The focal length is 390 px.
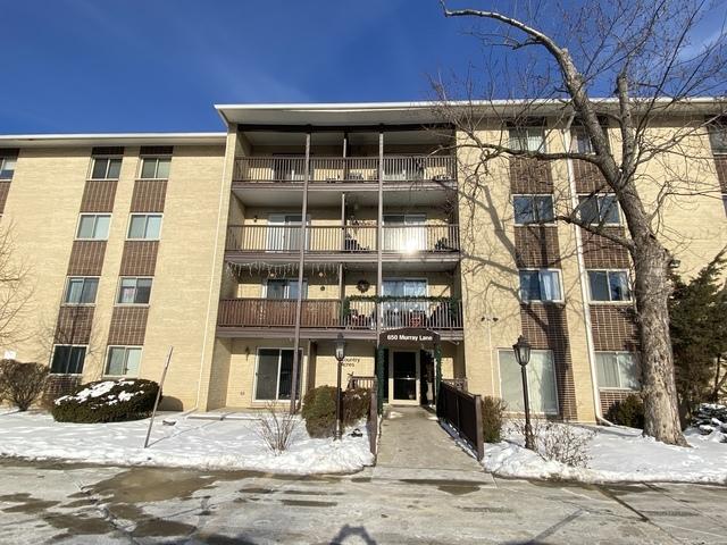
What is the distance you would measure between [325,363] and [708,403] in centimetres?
1292

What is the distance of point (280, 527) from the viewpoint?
15.4 ft

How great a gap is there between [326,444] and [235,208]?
37.5 feet

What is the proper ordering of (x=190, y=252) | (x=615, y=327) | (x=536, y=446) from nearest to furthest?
1. (x=536, y=446)
2. (x=615, y=327)
3. (x=190, y=252)

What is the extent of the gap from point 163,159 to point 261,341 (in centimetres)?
967

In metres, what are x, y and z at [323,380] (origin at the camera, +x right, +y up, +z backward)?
(-1.67, -4.48, -15.96)

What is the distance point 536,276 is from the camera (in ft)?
48.3

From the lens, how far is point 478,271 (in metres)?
14.8

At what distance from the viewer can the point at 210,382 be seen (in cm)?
1459

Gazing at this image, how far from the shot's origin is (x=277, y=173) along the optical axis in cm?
1758

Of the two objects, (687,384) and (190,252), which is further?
(190,252)

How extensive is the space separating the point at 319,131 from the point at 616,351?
1453 centimetres

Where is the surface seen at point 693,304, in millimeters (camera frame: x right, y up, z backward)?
(10226, -1003, -11977)

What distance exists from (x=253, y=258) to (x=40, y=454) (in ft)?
29.3

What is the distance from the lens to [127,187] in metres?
17.5

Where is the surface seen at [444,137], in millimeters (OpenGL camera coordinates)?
(3583, 5937, -17047)

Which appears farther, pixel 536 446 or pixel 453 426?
pixel 453 426

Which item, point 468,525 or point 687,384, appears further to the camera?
point 687,384

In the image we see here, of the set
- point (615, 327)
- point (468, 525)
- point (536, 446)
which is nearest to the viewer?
point (468, 525)

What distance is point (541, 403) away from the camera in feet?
44.6

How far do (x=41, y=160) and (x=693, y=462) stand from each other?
25.5 meters

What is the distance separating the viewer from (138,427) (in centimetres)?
1134

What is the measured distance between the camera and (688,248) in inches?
573
